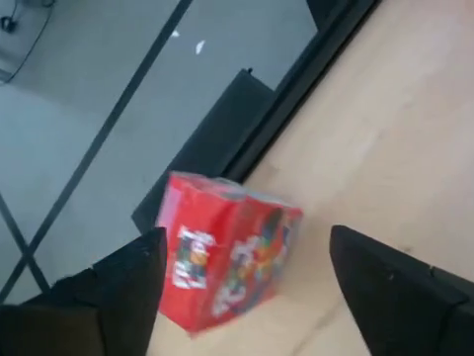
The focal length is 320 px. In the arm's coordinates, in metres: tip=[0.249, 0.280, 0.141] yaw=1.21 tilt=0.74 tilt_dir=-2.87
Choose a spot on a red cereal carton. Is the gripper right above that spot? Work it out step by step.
Red cereal carton: pixel (230, 225)
Going straight down, the gripper lands at: (325, 246)
Offset right in the picture ≈ -0.019 m
Offset up in the picture ≈ 0.007 m
Picture right, in the arm's axes = (cos(yaw), sin(yaw)) = (cos(1.21), sin(1.21)) = (0.353, 0.936)
Picture up, in the arm's axes = (-sin(yaw), cos(yaw)) = (-0.936, 0.353)
Move = offset right · picture right + offset up · picture up = -0.019 · (0.353, 0.936) + 0.007 · (-0.936, 0.353) = (-0.013, -0.015) m
Target = tip + move = (0.249, 0.280) + (-0.013, -0.015) = (0.236, 0.265) m
Length of the move = √((-0.013)² + (-0.015)²) = 0.01985 m
Lined up (within 0.02 m)? 0.01985 < 0.02, so yes
